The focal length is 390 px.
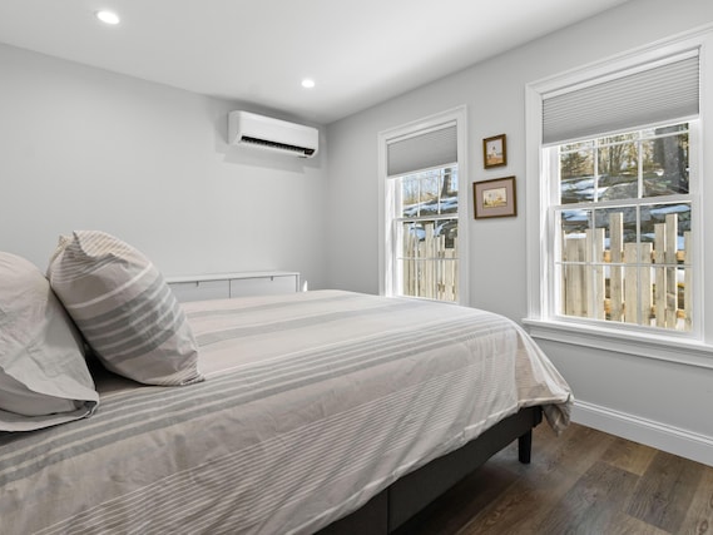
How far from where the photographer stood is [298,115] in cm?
434

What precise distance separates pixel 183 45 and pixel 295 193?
72.9 inches

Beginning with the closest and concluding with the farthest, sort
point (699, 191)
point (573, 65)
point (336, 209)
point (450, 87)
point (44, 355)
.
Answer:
point (44, 355)
point (699, 191)
point (573, 65)
point (450, 87)
point (336, 209)

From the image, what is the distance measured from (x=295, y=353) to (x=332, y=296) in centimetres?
132

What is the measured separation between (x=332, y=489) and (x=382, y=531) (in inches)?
13.4

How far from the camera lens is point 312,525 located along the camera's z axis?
104 centimetres

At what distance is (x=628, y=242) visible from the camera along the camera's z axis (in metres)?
2.55

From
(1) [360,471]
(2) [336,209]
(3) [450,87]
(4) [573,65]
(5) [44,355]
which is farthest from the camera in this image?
(2) [336,209]

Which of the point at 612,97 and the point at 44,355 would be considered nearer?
the point at 44,355

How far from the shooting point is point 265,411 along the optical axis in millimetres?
994

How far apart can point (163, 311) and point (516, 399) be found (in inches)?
60.9

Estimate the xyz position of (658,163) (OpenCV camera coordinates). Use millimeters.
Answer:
(1805, -623, 2417)

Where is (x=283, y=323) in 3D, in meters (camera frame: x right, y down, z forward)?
(-0.33, 0.25, 1.76)

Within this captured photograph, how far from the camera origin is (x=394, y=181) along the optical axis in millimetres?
4040

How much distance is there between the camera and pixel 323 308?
84.7 inches

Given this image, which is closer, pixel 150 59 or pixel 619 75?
pixel 619 75

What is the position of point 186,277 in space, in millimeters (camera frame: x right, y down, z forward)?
(-1511, 89, 3451)

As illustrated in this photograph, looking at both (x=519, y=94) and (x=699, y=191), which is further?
(x=519, y=94)

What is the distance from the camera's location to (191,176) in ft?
12.0

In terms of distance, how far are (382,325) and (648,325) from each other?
183 centimetres

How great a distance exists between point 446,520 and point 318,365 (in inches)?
39.5

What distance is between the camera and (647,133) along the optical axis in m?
2.47

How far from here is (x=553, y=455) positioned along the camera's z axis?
2.19 meters
